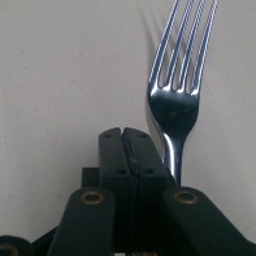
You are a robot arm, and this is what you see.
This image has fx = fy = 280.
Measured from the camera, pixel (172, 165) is 10.4cm away.
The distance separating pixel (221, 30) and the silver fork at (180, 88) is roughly 4.6cm.
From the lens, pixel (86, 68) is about 12.8cm away.
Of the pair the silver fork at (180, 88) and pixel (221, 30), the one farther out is pixel (221, 30).
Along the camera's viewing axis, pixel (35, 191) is 10.4cm out.
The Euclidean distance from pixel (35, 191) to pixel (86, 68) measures 5.9cm.
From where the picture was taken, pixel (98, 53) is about 13.2cm away.
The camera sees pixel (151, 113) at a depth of 12.8cm.
